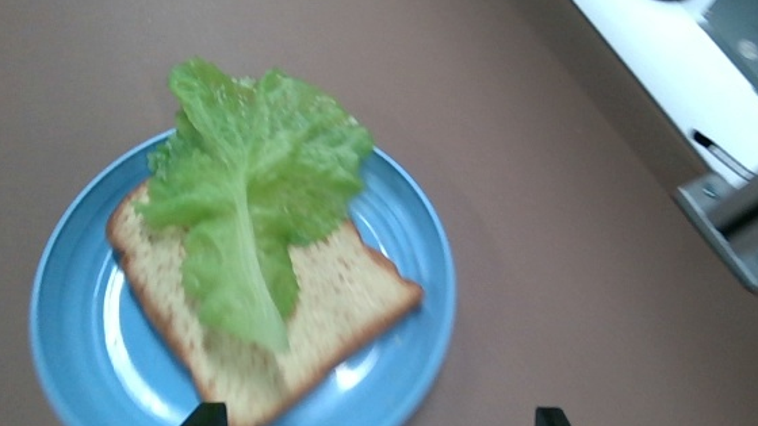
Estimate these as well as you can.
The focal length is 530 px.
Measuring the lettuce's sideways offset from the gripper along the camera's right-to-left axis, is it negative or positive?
positive
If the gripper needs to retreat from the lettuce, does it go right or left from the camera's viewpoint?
right
